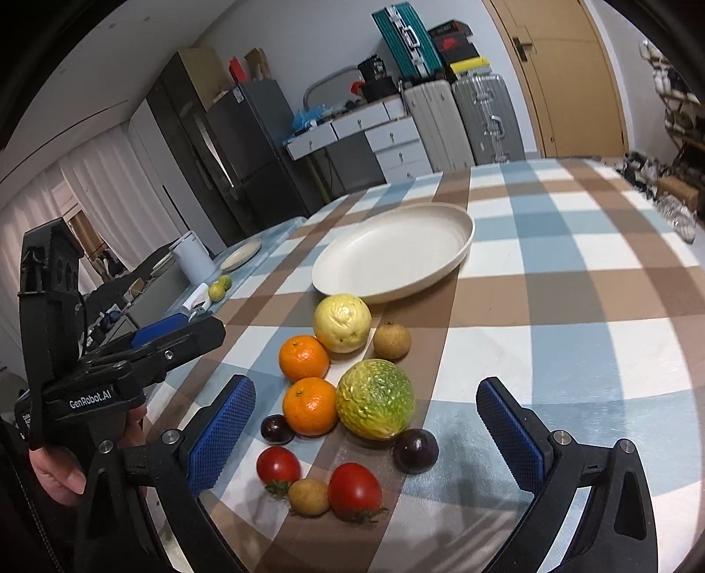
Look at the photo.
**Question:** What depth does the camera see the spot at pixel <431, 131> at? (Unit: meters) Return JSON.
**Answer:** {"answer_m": 1.471}

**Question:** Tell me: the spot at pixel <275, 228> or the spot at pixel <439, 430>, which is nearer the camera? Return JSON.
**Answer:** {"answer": "spot at pixel <439, 430>"}

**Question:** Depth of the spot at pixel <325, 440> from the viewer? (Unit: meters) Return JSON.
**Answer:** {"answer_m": 0.172}

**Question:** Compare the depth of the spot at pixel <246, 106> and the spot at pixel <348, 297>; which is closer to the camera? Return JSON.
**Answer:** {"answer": "spot at pixel <348, 297>"}

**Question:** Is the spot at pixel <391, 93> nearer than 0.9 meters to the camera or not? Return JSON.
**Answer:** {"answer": false}

